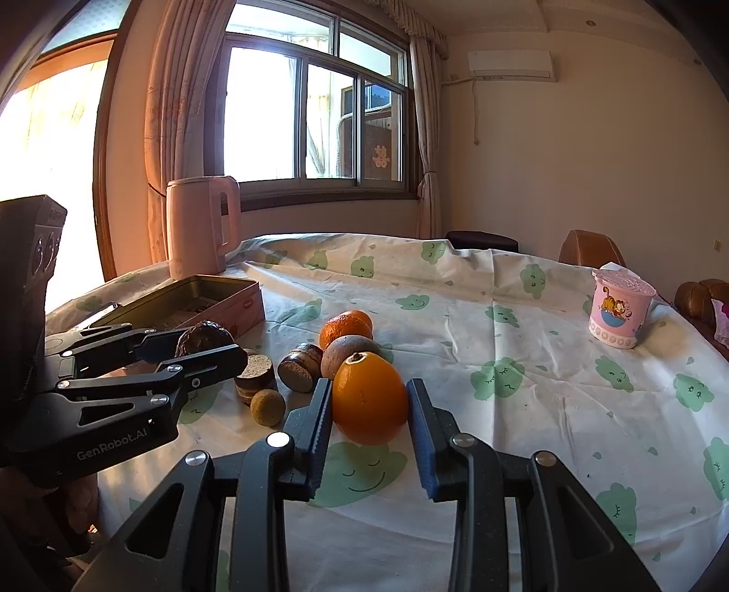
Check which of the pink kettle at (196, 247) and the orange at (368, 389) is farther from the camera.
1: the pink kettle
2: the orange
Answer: 1
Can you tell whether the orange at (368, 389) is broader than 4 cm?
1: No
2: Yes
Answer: 1
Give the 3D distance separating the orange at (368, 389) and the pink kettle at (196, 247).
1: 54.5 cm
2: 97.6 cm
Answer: 1
